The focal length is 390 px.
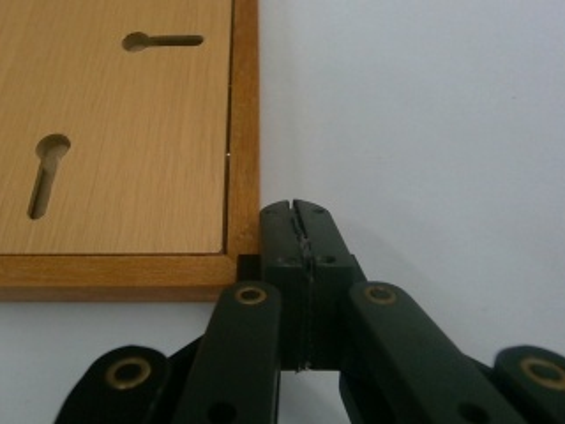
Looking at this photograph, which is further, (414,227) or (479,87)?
(479,87)

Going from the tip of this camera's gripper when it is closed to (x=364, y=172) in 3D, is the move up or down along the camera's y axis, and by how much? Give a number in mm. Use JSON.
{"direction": "up", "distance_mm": 20}

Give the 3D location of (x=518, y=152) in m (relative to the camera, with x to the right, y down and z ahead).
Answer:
(0.085, -0.021, 0.143)

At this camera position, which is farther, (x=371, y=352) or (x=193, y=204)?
(x=193, y=204)

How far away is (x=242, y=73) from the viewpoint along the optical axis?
12.0cm

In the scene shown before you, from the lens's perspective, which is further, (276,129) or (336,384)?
(276,129)

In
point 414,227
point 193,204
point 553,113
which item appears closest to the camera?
point 193,204

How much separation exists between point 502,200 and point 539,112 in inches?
1.74

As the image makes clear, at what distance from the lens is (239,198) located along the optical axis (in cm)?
9.5

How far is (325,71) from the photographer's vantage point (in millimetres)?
155

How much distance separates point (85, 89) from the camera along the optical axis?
0.11 metres

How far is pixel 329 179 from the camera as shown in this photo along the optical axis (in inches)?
5.30

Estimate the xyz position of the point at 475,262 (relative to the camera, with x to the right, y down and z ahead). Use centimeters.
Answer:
(6.1, 1.6, 12.5)

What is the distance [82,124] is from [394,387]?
0.328 feet

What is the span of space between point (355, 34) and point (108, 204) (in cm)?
12.8

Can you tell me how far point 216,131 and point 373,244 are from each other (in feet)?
0.20

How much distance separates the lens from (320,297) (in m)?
0.07

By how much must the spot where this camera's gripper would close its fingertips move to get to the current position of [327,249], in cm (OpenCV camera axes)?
(0.7, 0.1, -3.4)

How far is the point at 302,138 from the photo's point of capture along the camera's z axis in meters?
0.14

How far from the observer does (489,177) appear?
13.8 centimetres

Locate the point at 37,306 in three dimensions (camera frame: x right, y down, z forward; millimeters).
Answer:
(-75, 29, 112)

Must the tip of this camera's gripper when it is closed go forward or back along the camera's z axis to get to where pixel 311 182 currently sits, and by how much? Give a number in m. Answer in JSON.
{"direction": "forward", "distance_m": 0.021}

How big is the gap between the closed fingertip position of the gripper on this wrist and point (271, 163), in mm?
34

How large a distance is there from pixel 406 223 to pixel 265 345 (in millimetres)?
86

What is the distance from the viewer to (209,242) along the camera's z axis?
9.0 centimetres

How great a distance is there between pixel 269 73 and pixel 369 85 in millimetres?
40

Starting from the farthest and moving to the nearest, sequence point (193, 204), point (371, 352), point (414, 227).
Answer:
point (414, 227)
point (193, 204)
point (371, 352)
